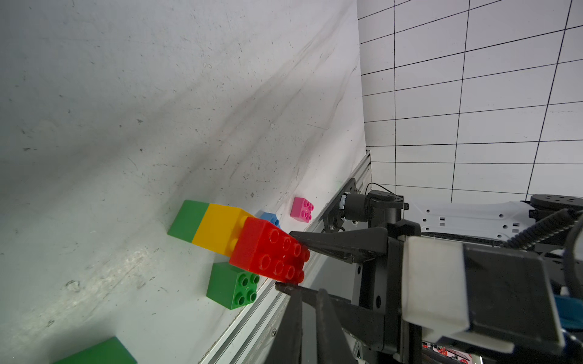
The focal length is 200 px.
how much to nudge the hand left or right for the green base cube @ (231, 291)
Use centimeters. 6.7 cm to the left
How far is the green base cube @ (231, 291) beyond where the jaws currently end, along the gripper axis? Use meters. roughly 0.069 m
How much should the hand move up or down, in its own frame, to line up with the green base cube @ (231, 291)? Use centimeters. 8.7 cm down
